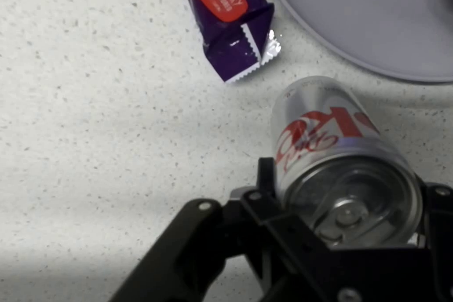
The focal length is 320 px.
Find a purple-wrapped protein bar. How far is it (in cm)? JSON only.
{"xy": [231, 42], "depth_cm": 17.7}
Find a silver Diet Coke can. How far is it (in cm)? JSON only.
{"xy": [320, 126], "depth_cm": 14.4}
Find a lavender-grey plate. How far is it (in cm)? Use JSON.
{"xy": [381, 38], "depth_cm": 19.7}
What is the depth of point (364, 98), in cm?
22.3
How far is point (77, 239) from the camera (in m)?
0.27
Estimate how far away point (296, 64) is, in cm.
21.0
